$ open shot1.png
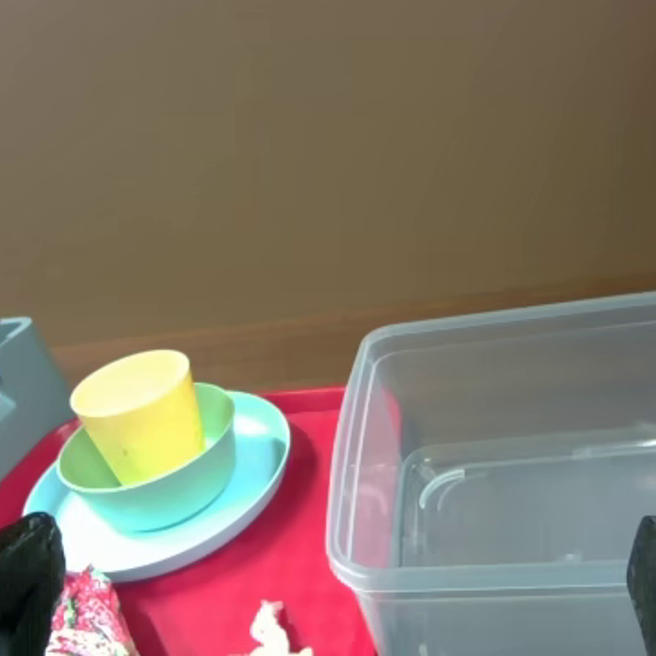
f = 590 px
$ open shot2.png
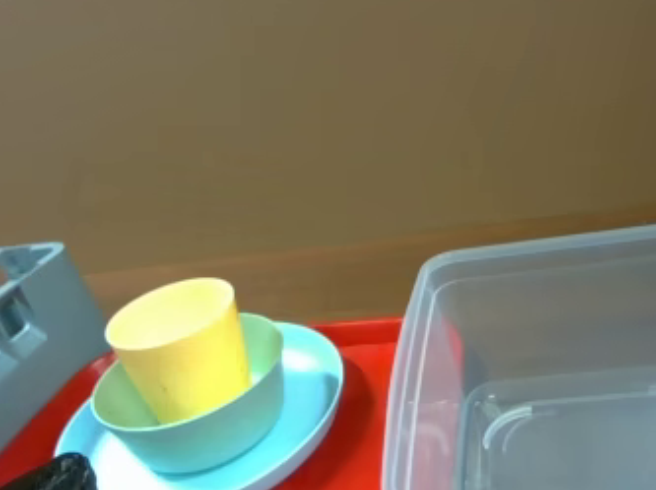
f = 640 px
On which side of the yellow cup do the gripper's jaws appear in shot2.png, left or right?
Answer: Right
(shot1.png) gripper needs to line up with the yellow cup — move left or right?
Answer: Left
